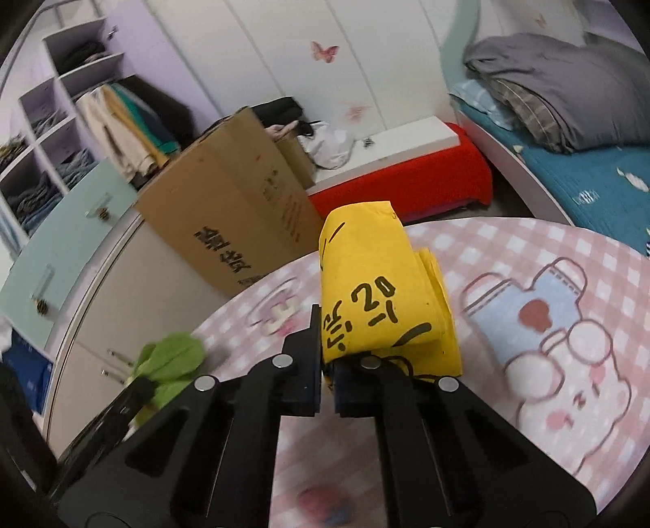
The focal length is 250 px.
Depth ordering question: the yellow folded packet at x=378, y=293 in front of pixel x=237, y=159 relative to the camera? yes
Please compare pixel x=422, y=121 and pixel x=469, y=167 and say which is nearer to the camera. pixel x=469, y=167
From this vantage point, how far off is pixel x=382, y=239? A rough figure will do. 111 mm
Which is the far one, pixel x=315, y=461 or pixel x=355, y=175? pixel x=355, y=175
